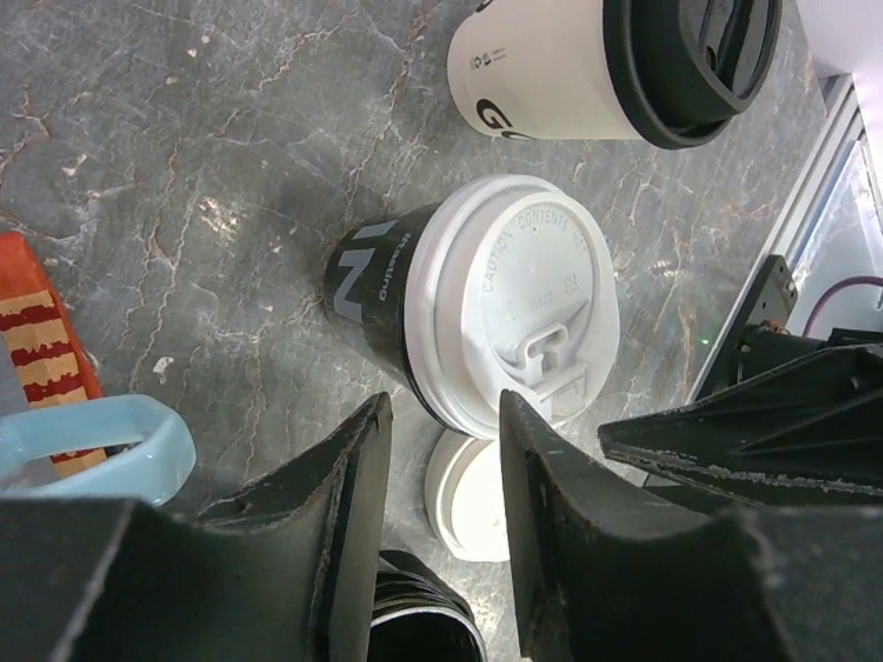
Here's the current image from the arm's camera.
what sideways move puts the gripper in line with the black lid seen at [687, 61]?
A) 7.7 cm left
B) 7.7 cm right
B
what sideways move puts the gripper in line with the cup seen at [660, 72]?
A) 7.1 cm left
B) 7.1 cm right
B
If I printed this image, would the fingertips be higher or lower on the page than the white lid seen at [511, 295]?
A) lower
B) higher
A
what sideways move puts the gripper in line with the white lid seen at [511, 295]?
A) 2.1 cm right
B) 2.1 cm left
A
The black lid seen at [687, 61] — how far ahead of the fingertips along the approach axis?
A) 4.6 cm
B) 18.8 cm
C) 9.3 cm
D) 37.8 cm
C
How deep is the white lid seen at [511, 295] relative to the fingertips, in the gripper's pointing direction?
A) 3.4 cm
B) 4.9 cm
A
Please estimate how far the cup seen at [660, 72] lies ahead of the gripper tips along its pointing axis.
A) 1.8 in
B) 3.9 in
B
